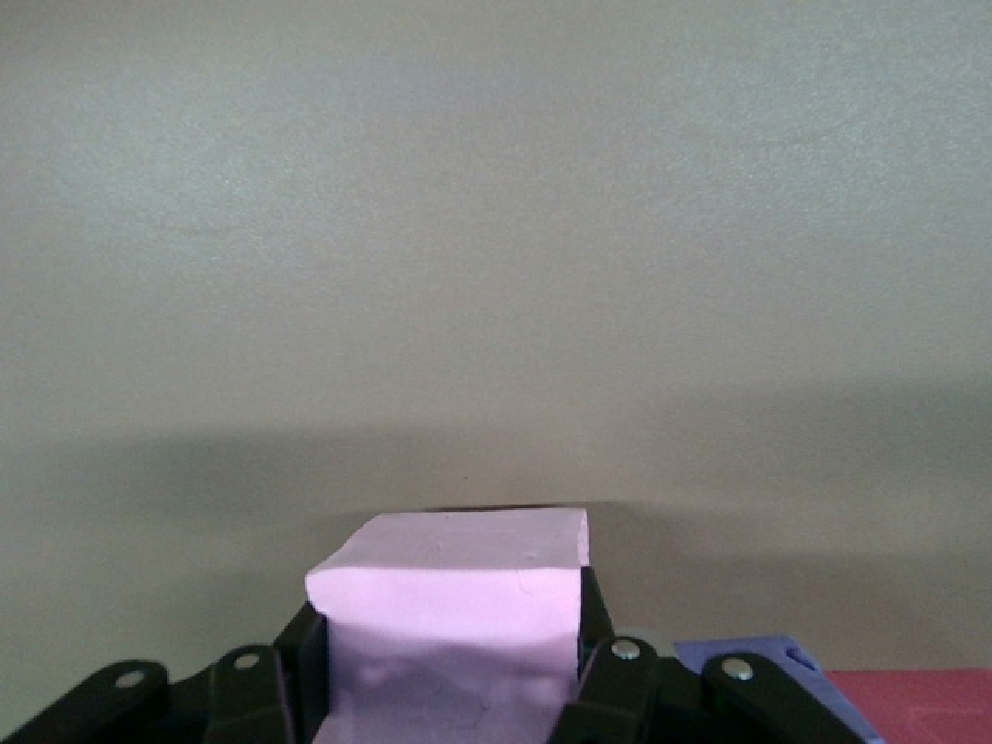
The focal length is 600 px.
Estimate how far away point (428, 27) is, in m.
0.190
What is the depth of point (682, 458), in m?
0.198
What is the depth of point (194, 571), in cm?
22.3
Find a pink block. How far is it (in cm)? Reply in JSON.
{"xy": [453, 608], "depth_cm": 12.0}
